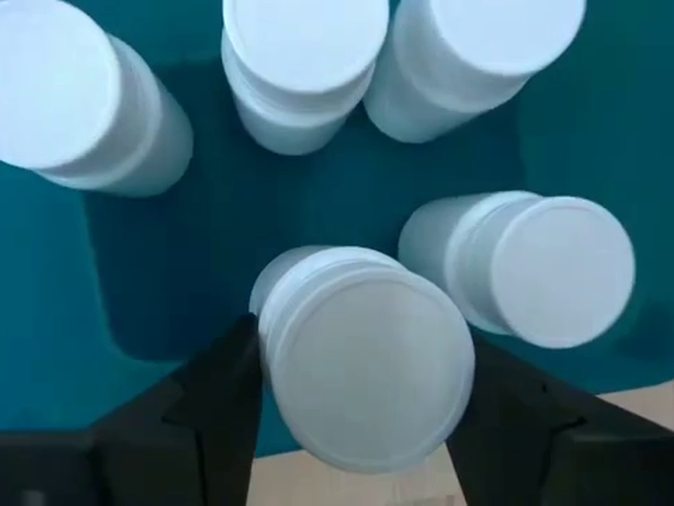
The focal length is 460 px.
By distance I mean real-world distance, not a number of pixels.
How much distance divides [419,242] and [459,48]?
0.06 metres

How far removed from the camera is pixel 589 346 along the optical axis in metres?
0.14

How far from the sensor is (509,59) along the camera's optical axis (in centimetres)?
10.2

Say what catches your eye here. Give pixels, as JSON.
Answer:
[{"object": "cap", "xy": [271, 304]}]

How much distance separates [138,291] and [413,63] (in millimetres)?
120

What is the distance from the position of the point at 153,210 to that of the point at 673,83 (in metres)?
0.16

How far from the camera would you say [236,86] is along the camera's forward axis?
0.11 meters

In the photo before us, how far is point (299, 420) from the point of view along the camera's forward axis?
79 millimetres

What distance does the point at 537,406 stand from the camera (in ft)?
0.21

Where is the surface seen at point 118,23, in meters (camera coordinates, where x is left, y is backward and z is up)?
(0.077, -0.154, 0.081)

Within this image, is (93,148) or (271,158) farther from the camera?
(271,158)

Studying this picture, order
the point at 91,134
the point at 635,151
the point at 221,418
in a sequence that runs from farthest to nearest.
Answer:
1. the point at 635,151
2. the point at 91,134
3. the point at 221,418

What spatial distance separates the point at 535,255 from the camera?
10.6 cm

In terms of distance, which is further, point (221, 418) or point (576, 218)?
point (576, 218)

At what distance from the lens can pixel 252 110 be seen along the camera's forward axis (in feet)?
0.38

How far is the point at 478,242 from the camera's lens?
0.11 m

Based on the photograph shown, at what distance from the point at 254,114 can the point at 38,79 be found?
0.163 feet

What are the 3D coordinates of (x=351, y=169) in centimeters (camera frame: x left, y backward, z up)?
(-0.5, -17.1, 3.1)
